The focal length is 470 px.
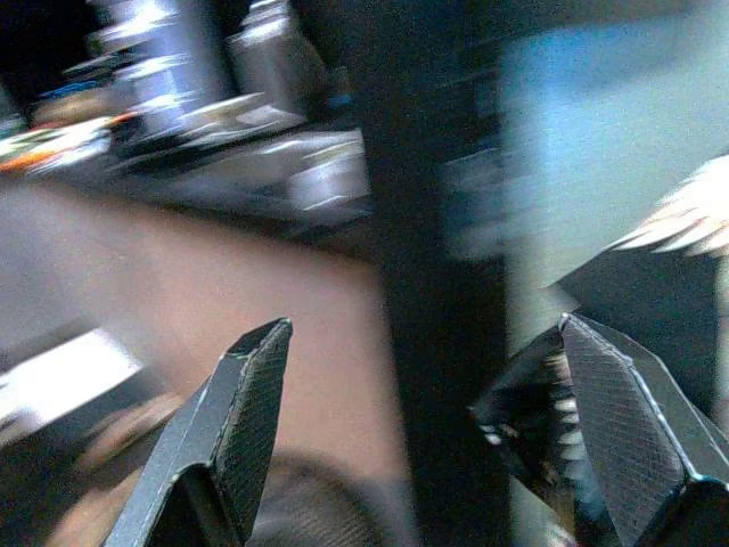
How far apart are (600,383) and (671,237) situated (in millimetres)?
60

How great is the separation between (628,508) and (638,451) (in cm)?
1.1

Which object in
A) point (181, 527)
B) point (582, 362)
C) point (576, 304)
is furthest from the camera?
point (576, 304)

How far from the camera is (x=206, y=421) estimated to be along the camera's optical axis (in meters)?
0.073

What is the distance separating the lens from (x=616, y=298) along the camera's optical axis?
0.411 feet

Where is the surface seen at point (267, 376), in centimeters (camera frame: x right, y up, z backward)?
(-1.9, -2.0, -9.1)

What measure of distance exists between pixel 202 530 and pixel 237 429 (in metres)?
0.015

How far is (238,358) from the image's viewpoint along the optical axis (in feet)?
0.284

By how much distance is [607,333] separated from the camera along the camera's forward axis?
0.303ft

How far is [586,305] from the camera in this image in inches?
5.09

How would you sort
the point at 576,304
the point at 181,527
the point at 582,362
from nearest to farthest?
1. the point at 181,527
2. the point at 582,362
3. the point at 576,304

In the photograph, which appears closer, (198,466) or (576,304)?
(198,466)

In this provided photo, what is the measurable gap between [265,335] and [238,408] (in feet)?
0.081

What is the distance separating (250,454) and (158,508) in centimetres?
1.9

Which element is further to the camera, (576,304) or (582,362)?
(576,304)

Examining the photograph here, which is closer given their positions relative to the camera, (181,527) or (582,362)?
(181,527)

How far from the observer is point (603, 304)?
0.416 ft

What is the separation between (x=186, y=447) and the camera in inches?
2.70

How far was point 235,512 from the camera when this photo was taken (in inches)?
2.93

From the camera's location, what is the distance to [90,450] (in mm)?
876

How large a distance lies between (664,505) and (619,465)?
1.3 centimetres

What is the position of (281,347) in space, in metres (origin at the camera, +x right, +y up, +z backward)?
(-0.018, -0.016, -0.101)

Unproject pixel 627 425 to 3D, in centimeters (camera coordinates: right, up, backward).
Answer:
(4.4, -2.6, -7.8)
